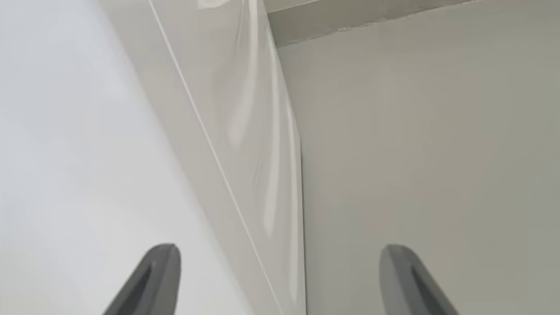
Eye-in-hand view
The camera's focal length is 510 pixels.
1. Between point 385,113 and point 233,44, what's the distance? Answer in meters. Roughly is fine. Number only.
0.39
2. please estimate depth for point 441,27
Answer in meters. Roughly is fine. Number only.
0.88
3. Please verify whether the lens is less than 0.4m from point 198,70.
Yes
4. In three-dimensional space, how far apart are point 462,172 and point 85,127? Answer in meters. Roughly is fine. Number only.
0.50
